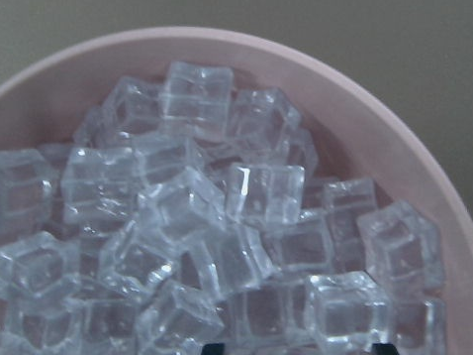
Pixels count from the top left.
Q1. Before I do anything, I need to know how wide the ice @ <401, 240> is.
A1. 1.0 inches

